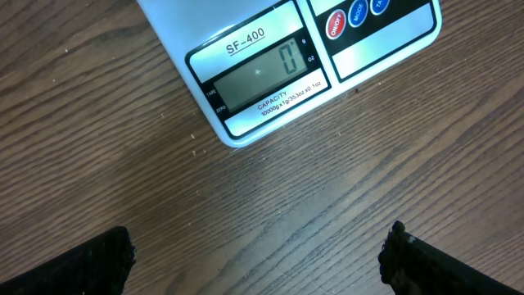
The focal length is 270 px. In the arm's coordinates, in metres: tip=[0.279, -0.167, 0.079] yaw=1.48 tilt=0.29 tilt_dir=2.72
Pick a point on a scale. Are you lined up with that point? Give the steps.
Scale: pixel (245, 49)
Where the gripper would land: (249, 173)
Error right in the image ≈ -0.003 m
Error up in the image ≈ 0.077 m
Image right, in the arm's axes = (cos(yaw), sin(yaw)) = (cos(1.48), sin(1.48)) = (0.091, 0.996)
Image up, in the arm's axes = (-sin(yaw), cos(yaw)) = (-0.996, 0.091)
Move = error right × image right + error up × image up = -0.003 × (0.091, 0.996) + 0.077 × (-0.996, 0.091) = (-0.077, 0.004) m
Goal = tip + move = (0.279, -0.167) + (-0.077, 0.004) = (0.202, -0.163) m
Distance to move = √((-0.077)² + 0.004²) = 0.077 m
Lined up (within 0.02 m)? 0.077 ≥ 0.02, so no
